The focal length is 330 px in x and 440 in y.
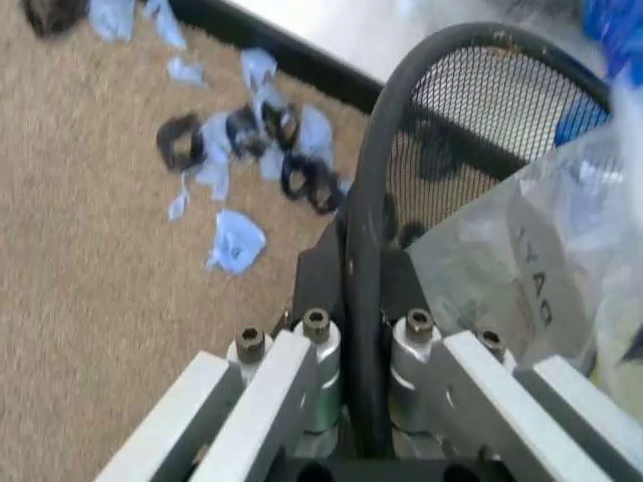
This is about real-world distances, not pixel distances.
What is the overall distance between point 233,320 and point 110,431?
0.457ft

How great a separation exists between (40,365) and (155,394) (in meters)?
0.104

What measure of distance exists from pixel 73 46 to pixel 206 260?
0.241m

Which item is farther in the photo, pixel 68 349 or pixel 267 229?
pixel 267 229

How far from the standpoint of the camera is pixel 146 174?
14.57 inches

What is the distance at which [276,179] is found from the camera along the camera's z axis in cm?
41.7

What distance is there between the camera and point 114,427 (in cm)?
31.4

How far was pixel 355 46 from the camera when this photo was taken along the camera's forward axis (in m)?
0.409

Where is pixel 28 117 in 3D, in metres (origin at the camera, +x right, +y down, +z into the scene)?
(-0.310, -0.099, 0.343)

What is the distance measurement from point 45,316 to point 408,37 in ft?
1.467

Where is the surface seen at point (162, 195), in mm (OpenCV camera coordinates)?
(-181, -41, 371)

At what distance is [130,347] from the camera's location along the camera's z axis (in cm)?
33.2

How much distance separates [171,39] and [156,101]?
6.7 centimetres

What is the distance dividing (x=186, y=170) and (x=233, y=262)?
100mm

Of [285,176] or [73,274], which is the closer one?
[73,274]

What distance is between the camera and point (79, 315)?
0.323 m

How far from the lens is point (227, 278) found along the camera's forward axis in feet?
1.234

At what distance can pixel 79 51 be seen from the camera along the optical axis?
373mm

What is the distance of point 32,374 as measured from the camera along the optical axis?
30.2cm

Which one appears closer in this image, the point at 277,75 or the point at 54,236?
the point at 54,236

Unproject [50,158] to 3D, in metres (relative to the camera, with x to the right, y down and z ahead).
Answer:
(-0.286, -0.067, 0.342)
